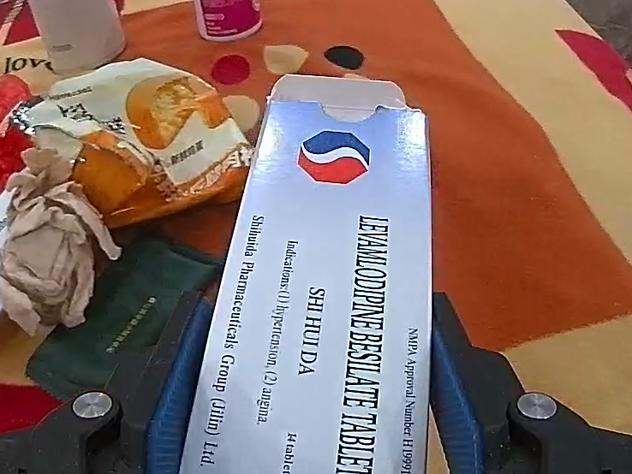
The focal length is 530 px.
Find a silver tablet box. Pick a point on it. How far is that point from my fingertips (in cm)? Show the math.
Where the fingertips would meet: at (312, 319), depth: about 13.1 cm
Silver tablet box: at (330, 299), depth: about 10.8 cm
Forward = object depth - fingertip depth = 10.8 - 13.1 = -2.3 cm
Right of the fingertips: about 0.4 cm
Down from the fingertips: about -1.0 cm
Total distance = sqrt(forward^2 + right^2 + down^2) = sqrt((-2.3)^2 + 0.4^2 + (-1.0)^2) = 2.5 cm
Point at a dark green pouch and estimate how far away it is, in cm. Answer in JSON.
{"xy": [124, 324], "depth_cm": 20.6}
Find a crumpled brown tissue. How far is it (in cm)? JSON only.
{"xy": [56, 256], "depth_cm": 19.0}
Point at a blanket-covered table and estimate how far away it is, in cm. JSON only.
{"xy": [535, 170], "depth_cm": 25.8}
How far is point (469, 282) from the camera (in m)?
0.22
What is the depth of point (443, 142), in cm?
27.9
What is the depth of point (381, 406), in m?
0.09
